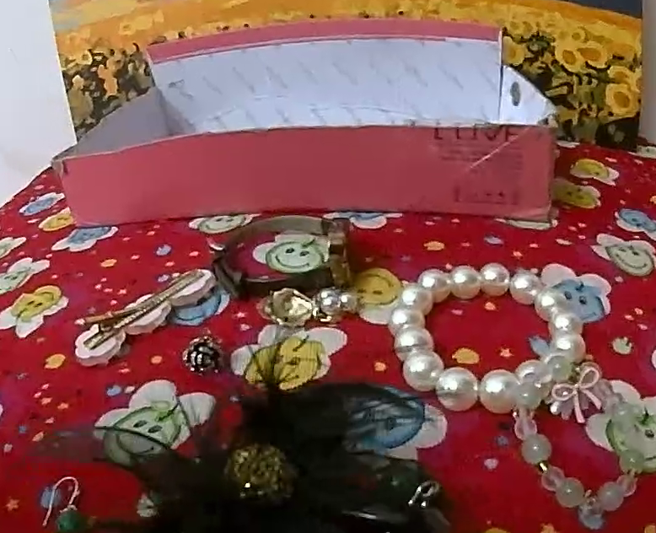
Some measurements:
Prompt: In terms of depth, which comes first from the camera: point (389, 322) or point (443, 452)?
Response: Pretty sure it's point (443, 452).

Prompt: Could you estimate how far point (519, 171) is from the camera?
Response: Roughly 24.8 centimetres from the viewpoint.

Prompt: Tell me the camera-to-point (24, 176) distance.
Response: 53.1 centimetres.

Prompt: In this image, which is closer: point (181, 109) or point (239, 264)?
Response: That would be point (239, 264).

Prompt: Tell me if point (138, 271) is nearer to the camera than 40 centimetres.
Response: yes

